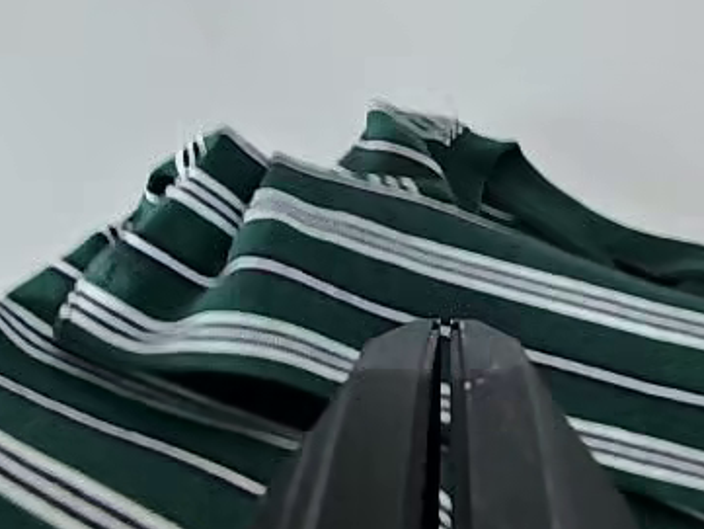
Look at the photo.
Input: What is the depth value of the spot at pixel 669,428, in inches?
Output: 5.2 in
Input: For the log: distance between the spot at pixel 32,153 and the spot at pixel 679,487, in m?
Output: 0.223 m
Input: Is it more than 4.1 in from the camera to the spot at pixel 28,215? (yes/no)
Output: Yes
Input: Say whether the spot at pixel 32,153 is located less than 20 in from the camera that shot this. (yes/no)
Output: Yes
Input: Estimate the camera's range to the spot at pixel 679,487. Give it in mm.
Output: 126 mm
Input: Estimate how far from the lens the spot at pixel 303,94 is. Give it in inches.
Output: 9.9 in
